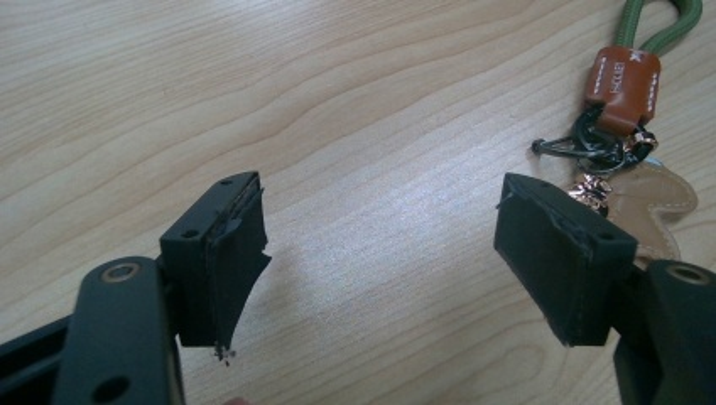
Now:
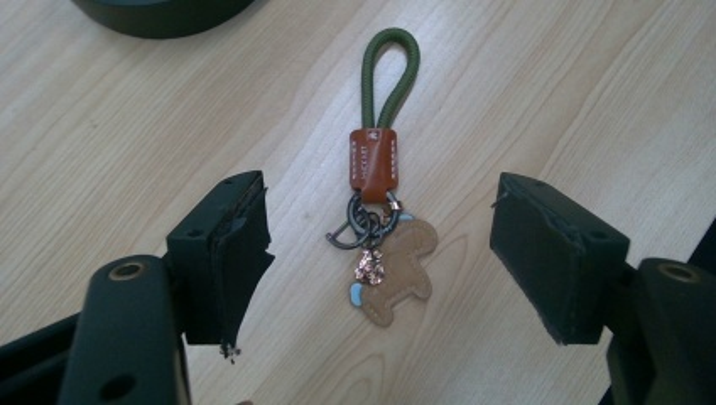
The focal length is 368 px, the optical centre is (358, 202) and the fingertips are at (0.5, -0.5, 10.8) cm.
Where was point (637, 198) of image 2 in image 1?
out of view
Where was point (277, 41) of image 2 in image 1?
out of view
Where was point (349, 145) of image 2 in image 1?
[595, 59]
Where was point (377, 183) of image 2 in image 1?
[629, 104]
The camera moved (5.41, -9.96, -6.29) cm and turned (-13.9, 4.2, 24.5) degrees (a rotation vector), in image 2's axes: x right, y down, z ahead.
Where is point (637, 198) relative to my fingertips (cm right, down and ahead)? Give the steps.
Same point in image 1: out of view, so can't triangulate
Depth by eye: about 20.0 cm
Right of the camera: about 15.4 cm
Down from the camera: about -0.3 cm
From the fingertips = (right, down, depth) - fingertips = (15.4, -0.3, 20.0) - (0.5, -0.5, 10.8) = (14.9, 0.2, 9.2) cm
Between the fingers? no
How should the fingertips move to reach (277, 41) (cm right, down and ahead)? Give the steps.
Same point in image 1: out of view, so can't triangulate
Depth by eye: about 22.1 cm
Right of the camera = (x - centre x) * depth / focal length = (277 - 358) * 22.1 / 368 = -4.9 cm
Down from the camera = (y - centre y) * depth / focal length = (41 - 202) * 22.1 / 368 = -9.7 cm
From the fingertips = (right, down, depth) - fingertips = (-4.9, -9.7, 22.1) - (0.5, -0.5, 10.8) = (-5.4, -9.2, 11.3) cm
Between the fingers? no
